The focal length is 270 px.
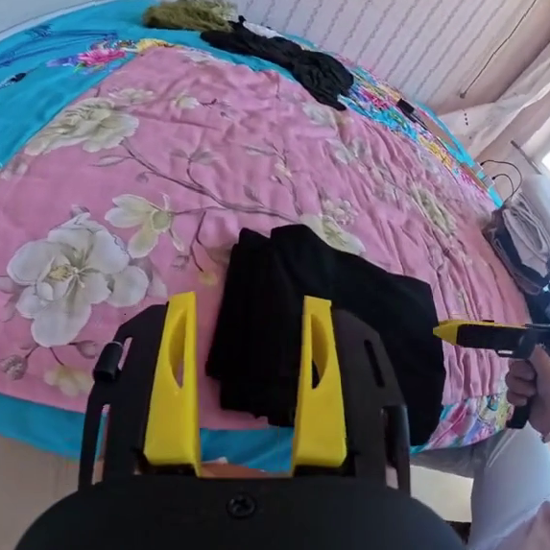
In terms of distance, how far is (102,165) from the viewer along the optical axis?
0.978 ft

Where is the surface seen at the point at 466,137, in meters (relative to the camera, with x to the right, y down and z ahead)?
(1.703, -1.221, 1.892)

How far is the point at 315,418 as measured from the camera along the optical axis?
2.68 inches

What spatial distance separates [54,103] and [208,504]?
2.129 feet

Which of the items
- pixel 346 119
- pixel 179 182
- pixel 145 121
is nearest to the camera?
pixel 179 182

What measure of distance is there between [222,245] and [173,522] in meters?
0.293

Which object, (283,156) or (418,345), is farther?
(283,156)

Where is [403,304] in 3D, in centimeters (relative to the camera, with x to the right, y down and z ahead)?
(18.6, 4.1, 36.7)

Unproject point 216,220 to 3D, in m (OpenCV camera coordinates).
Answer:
(-0.072, -0.068, 0.327)

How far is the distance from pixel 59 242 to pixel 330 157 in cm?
53.5

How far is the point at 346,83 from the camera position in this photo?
3.324 ft

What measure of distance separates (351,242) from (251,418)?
0.980 ft

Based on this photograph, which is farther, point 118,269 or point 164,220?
point 164,220

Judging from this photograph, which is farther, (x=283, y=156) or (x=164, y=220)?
(x=283, y=156)

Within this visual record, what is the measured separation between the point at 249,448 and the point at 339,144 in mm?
668

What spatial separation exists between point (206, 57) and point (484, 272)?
101.4cm

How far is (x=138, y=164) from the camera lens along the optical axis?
32.3 centimetres

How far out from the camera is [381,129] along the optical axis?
0.849 meters

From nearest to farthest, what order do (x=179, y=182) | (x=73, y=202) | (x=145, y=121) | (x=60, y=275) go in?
(x=60, y=275)
(x=73, y=202)
(x=179, y=182)
(x=145, y=121)

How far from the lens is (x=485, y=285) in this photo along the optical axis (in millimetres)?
597

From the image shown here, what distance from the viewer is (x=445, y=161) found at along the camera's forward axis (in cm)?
112.4

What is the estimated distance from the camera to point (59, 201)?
248 millimetres

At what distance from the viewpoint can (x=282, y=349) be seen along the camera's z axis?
0.261m
